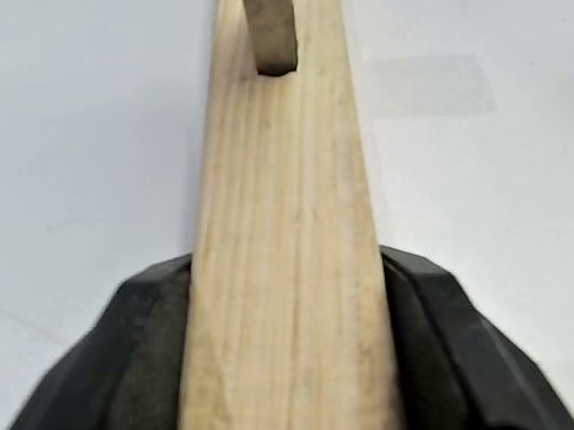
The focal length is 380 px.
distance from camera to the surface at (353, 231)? The depth is 86 millimetres.
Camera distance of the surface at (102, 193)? Roughly 122 millimetres.
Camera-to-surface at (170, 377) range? The surface at (170, 377) sits about 67 millimetres away.
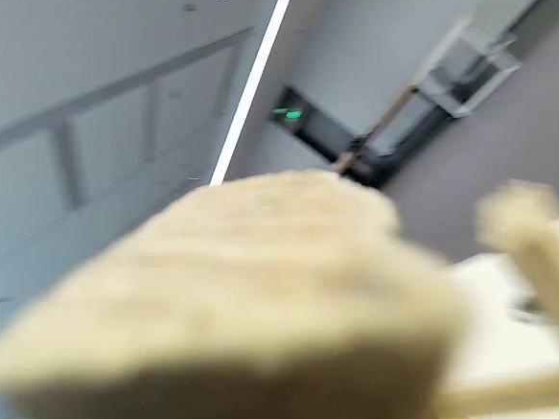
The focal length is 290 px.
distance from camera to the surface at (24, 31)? The depth is 1274 millimetres.
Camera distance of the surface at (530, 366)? Roughly 321 millimetres.
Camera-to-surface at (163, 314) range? The surface at (163, 314) sits about 73 millimetres away.
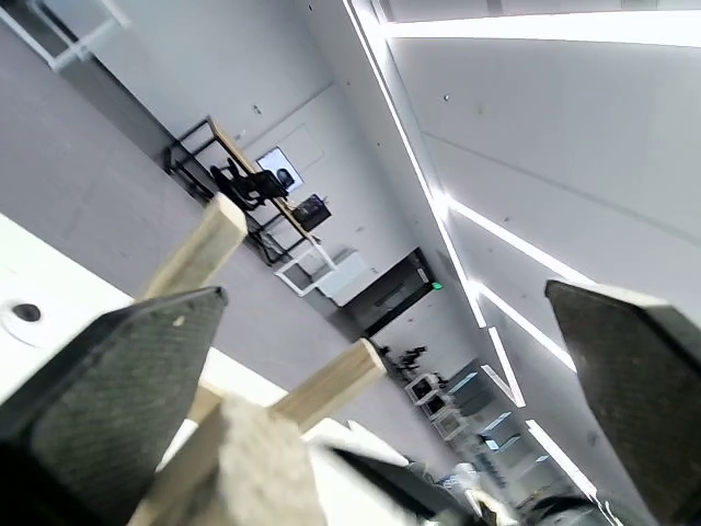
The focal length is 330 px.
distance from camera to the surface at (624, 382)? The depth is 63 millimetres.
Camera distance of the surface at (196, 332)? Roughly 72 millimetres.
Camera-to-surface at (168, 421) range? The surface at (168, 421) sits about 63 millimetres away.
